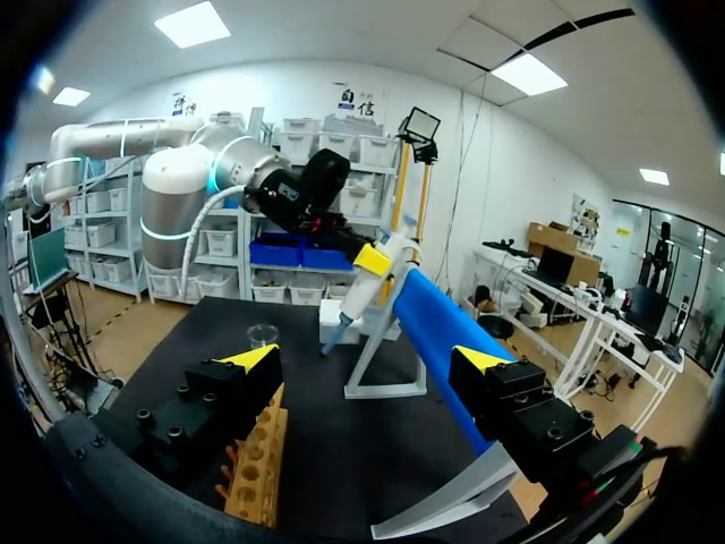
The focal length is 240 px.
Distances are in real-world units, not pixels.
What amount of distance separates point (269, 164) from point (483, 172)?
2786 mm

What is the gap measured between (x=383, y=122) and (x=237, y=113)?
4.635ft

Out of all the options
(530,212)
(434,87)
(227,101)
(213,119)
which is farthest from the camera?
(530,212)

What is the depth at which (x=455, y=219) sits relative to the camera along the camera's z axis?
2.534 m

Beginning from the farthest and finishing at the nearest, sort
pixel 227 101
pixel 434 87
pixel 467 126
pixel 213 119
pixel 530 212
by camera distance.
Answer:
pixel 530 212 > pixel 467 126 > pixel 434 87 > pixel 227 101 > pixel 213 119

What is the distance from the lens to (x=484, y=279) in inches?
104.13

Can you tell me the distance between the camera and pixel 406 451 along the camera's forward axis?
293 millimetres

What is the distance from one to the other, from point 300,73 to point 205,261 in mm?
2087

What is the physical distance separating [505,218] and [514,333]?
4.687 ft

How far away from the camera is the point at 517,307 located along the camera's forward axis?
92.64 inches

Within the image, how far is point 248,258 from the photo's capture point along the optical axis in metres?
1.785

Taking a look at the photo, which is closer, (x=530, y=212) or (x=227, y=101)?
(x=227, y=101)

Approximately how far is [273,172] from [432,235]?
239.7 centimetres

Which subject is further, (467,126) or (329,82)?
(467,126)

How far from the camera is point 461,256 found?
2677 mm

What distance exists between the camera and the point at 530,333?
6.065 ft

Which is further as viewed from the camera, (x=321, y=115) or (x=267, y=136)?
(x=321, y=115)

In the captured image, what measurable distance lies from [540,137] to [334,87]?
285.9 cm

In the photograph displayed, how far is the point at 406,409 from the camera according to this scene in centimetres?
38.8

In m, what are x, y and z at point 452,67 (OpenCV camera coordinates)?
(0.851, -1.976, 1.669)

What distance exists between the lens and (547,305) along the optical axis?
235.3 centimetres

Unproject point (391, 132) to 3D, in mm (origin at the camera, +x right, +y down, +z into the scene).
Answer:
(242, -1349, 2159)

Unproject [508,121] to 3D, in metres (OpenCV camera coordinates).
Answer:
(1.812, -1.843, 2.281)
